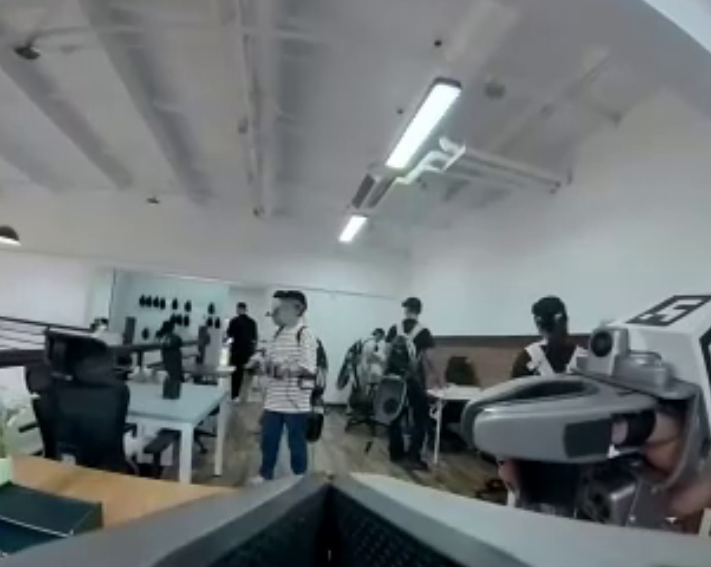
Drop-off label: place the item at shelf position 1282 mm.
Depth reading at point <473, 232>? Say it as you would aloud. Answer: Four hundred seventy centimetres
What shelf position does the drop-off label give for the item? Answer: The label gives a shelf position of 1282 mm.
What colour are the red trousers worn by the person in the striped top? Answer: They're blue, not red.
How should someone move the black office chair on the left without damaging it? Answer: Hold it by the backrest and roll it slowly, keeping it clear of the desks.
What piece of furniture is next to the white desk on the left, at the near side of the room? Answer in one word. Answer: Chair
